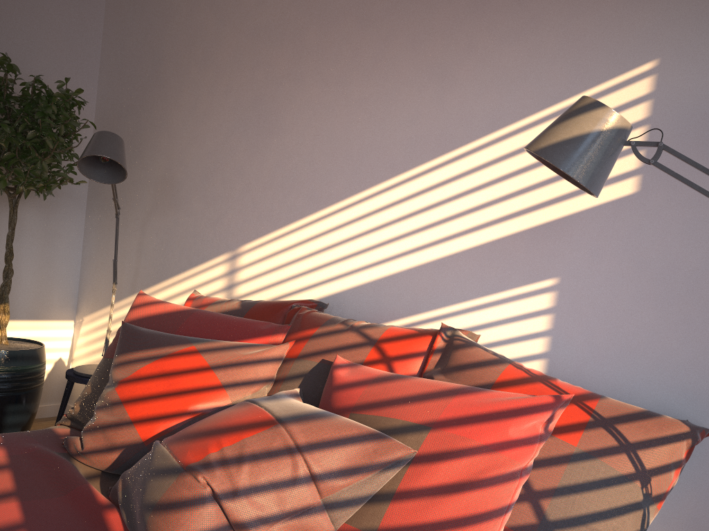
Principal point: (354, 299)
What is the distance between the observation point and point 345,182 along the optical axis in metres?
2.47

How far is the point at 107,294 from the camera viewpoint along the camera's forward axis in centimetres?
365

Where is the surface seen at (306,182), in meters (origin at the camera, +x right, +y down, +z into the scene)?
(-0.20, -0.50, 2.61)

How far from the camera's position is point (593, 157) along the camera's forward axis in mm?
1263

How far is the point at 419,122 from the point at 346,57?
1.62 ft

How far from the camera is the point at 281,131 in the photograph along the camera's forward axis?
2723mm

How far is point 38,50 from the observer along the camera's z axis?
3.53 m

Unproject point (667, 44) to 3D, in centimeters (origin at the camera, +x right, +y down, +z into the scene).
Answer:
(88, -71, 171)

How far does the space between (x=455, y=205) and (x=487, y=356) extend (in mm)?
611

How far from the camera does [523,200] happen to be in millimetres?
1974

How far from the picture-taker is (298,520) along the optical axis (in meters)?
1.31

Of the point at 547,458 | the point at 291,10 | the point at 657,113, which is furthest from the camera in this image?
the point at 291,10

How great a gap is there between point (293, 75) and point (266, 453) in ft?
6.17

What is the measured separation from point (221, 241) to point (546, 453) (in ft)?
6.44

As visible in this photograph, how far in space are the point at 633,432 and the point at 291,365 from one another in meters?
1.05

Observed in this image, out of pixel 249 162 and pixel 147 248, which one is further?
pixel 147 248

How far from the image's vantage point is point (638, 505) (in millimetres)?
1445

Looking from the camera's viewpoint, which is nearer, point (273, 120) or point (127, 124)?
point (273, 120)

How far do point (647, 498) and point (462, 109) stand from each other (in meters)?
1.36

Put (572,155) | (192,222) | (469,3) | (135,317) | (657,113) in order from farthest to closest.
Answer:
(192,222), (135,317), (469,3), (657,113), (572,155)

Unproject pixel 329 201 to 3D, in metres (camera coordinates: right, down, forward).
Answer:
(-0.10, -0.40, 2.52)

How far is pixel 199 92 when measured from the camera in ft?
10.3
